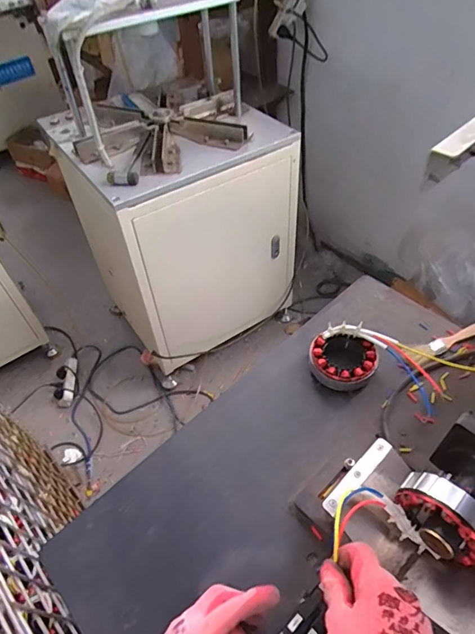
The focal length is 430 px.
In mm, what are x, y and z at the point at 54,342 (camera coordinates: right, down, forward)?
(-714, 98, 1691)

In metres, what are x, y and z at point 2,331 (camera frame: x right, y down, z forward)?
(-0.804, 0.051, 1.481)

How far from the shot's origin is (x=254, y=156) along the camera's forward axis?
3.677 feet

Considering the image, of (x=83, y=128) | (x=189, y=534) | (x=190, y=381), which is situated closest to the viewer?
(x=189, y=534)

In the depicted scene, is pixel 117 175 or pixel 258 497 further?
pixel 117 175

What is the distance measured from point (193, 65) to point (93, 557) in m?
1.527

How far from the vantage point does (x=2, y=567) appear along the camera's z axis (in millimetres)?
490

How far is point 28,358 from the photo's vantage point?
162.8 cm

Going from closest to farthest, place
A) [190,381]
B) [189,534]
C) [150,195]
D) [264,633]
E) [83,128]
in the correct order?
1. [264,633]
2. [189,534]
3. [150,195]
4. [83,128]
5. [190,381]

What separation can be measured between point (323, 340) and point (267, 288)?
90.5 cm

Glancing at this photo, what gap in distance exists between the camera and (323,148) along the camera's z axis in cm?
178.7

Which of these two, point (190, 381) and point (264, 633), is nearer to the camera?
point (264, 633)

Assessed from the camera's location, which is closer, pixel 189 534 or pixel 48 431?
pixel 189 534

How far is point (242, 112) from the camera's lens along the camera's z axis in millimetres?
1238

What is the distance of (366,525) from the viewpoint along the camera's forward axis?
43.6 cm

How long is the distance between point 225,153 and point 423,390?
0.802 m

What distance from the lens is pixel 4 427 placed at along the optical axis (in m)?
1.072

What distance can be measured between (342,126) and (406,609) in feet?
5.705

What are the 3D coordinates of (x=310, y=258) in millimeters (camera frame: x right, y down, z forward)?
(319, -257, 1893)

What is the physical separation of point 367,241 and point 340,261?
0.142 metres

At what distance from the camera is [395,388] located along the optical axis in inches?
22.59

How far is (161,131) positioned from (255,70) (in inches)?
20.89

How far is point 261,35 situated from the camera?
55.05 inches
